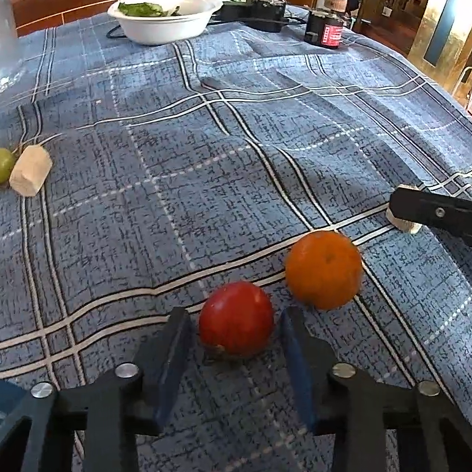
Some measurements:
For someone facing the camera, would it be right to tell them the red tomato @ (236, 322) is on their left compared to the orange @ (324, 270)?
no

Sweeping the gripper from the image's left edge toward its right edge, which object does it meet first, the red tomato @ (236, 322) or the orange @ (324, 270)?
the red tomato

